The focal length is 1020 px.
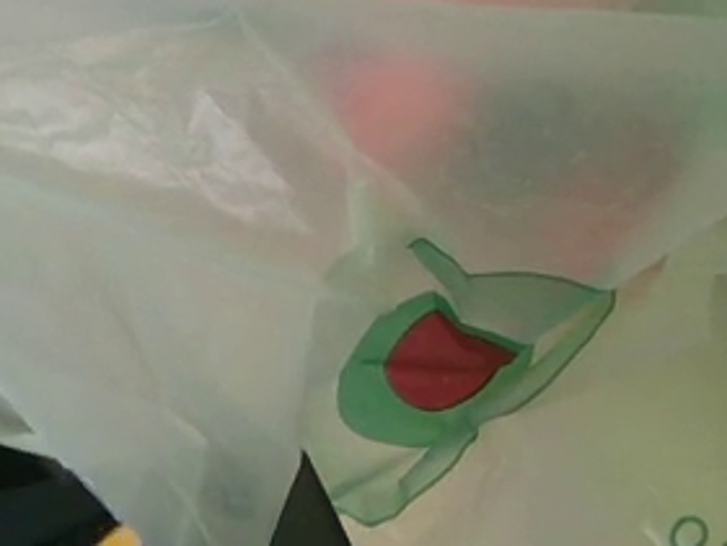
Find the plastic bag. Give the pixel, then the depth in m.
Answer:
(637, 314), 0.204 m

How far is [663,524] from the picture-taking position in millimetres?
224

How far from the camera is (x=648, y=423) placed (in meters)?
0.22

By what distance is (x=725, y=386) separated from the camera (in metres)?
0.21

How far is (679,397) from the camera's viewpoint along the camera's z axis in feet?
0.71

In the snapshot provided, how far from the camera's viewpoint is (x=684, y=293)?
201 mm
